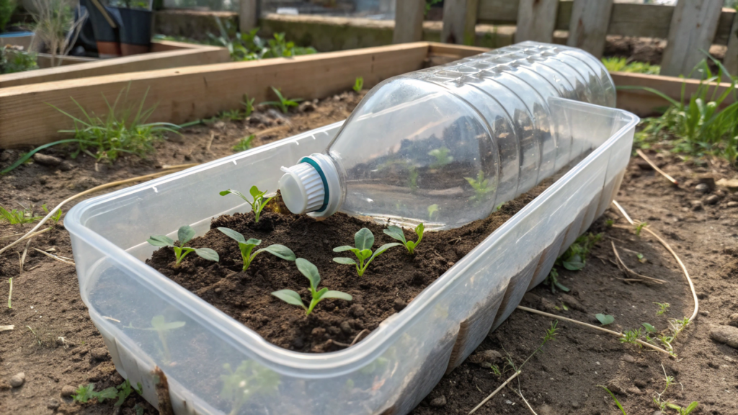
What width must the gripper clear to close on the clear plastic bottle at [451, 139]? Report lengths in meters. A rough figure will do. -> 0.12 m
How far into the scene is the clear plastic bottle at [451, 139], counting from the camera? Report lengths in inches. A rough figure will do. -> 19 in
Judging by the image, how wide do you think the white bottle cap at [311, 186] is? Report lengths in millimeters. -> 40 mm
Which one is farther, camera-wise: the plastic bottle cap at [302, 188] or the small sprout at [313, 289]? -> the plastic bottle cap
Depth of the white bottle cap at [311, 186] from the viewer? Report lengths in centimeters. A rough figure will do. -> 43 cm
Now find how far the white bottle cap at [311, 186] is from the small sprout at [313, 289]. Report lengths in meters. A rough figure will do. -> 0.09 m
